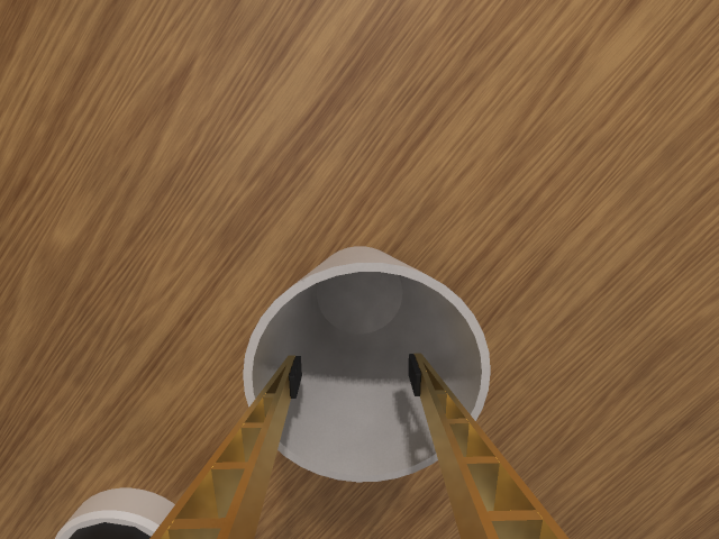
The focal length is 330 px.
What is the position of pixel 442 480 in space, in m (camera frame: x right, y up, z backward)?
(0.062, -0.157, -0.246)

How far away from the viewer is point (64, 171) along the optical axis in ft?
0.61

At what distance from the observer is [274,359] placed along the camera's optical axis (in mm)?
132

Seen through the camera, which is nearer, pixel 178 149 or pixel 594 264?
pixel 178 149

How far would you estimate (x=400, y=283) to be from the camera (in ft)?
0.67

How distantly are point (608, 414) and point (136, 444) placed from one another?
0.34 metres

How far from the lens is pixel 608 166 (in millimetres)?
193

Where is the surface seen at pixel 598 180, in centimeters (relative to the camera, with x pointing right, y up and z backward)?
(14.1, 5.3, -19.5)

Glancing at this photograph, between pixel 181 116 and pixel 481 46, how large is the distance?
16.6 centimetres

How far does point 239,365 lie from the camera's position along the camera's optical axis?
0.22m

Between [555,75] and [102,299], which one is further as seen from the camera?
[102,299]

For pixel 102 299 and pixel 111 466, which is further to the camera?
pixel 111 466

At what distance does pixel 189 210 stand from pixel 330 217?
0.08 m

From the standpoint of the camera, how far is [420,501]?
25.1 cm

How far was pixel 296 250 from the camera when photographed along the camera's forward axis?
20.0 centimetres

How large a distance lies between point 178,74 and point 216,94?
0.02 metres

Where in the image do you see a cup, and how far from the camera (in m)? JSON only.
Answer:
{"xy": [365, 364], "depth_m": 0.182}

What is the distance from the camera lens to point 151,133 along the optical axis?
0.18 m
